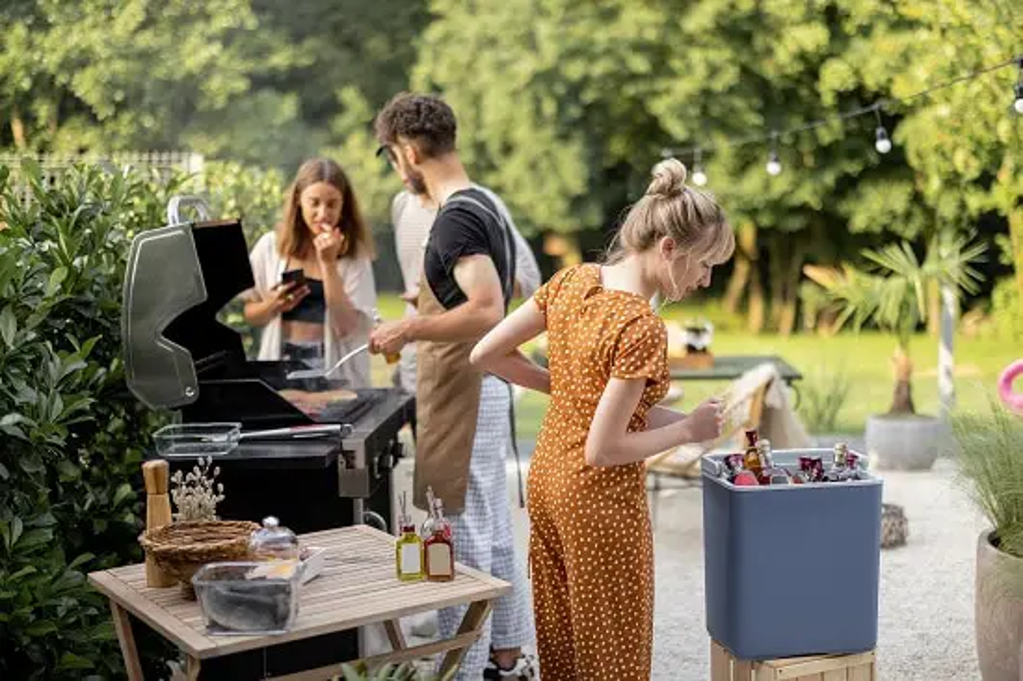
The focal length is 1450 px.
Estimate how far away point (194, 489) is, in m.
3.152
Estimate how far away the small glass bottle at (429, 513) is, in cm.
298.4
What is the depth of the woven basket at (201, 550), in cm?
287.3
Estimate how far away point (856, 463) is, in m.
3.410
